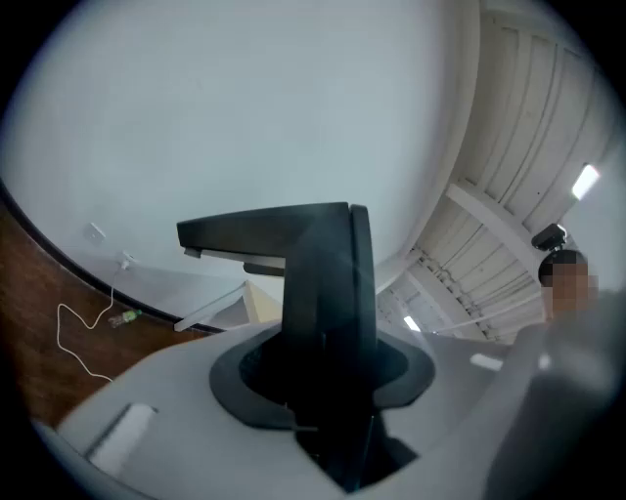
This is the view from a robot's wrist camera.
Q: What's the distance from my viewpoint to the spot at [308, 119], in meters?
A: 0.428
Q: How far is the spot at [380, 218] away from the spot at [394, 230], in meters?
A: 0.421
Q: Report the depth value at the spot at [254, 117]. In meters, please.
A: 0.358
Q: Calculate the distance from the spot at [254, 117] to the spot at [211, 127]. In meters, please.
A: 0.138
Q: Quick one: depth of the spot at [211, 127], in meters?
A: 0.320
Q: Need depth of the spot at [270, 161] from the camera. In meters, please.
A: 0.495
